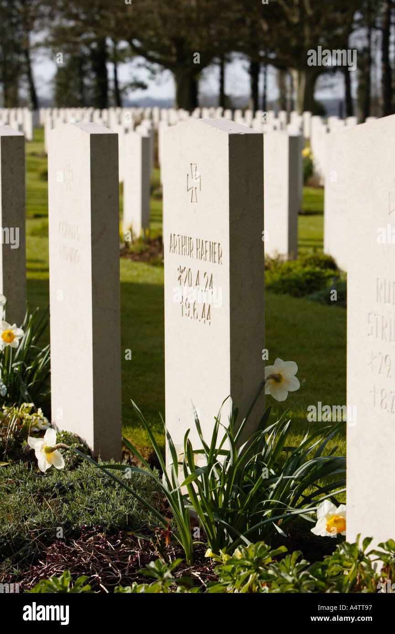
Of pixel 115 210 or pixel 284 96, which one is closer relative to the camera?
pixel 115 210

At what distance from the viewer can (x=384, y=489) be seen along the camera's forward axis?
2.87 metres

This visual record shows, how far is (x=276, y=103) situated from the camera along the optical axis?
2606 inches

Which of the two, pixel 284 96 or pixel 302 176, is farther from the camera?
pixel 284 96

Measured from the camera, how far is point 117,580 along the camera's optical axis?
3238mm

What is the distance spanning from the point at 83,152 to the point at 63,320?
1.06 meters

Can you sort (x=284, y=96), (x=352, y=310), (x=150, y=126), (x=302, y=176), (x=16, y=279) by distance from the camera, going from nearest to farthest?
(x=352, y=310) < (x=16, y=279) < (x=302, y=176) < (x=150, y=126) < (x=284, y=96)

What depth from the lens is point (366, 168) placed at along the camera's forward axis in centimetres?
285

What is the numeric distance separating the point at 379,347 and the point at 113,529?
1.54m

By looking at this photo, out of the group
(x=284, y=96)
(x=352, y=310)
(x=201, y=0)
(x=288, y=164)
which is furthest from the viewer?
(x=284, y=96)

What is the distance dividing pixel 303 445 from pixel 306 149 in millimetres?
16354

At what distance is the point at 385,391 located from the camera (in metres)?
2.83

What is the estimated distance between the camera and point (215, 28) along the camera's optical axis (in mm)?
30719

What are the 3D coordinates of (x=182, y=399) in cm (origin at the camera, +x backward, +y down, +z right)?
(-388, 40, -7)

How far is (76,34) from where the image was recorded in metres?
34.8

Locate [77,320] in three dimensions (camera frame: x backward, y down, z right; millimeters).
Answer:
(-4648, 20, -698)

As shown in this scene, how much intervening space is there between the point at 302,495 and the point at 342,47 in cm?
3073

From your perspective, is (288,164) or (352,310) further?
(288,164)

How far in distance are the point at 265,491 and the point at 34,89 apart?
1973 inches

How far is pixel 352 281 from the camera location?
2963 millimetres

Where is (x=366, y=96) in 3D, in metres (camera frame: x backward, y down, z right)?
(-37.50, -10.38, 7.95)

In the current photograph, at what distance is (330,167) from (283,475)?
7.52m
